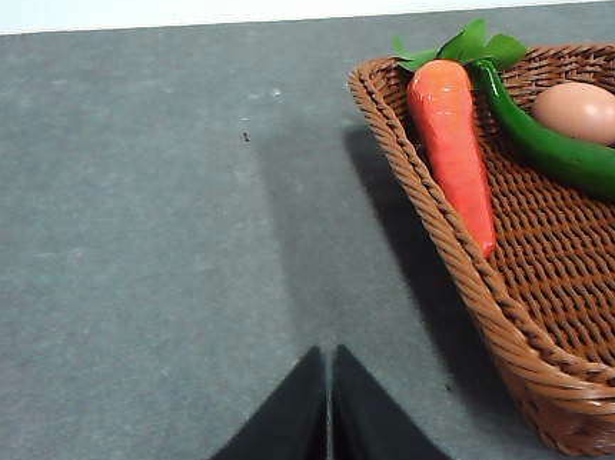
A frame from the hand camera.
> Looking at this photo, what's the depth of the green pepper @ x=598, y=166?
~35.7 cm
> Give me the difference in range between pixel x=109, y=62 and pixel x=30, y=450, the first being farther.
~35.7 cm
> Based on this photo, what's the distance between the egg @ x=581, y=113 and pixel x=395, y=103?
~11.5 cm
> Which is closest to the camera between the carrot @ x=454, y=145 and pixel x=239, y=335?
Pixel x=239, y=335
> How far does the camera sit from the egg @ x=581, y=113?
~39.6 cm
